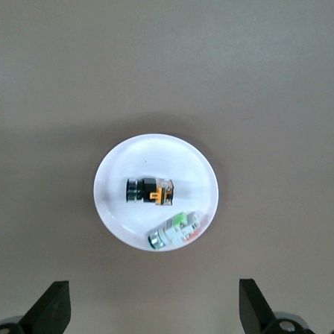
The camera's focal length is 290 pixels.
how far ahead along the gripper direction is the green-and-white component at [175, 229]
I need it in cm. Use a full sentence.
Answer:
The axial distance from the jaws to the green-and-white component at [175, 229] is 25.6 centimetres.
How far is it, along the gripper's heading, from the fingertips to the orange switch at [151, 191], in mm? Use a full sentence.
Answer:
To be level with the orange switch at [151, 191], the gripper must still advance 243 millimetres.
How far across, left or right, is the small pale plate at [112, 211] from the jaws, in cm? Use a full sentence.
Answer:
Measured sideways from the fingers, the position of the small pale plate at [112, 211] is 8.1 centimetres left.
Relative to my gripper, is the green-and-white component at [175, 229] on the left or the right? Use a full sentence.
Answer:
Compared with the jaws, the green-and-white component at [175, 229] is off to the right.
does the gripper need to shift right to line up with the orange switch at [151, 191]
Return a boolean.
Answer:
false
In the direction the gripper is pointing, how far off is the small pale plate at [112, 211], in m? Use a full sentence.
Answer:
For the fingertips to be even with the small pale plate at [112, 211], the arm must advance 0.285 metres.
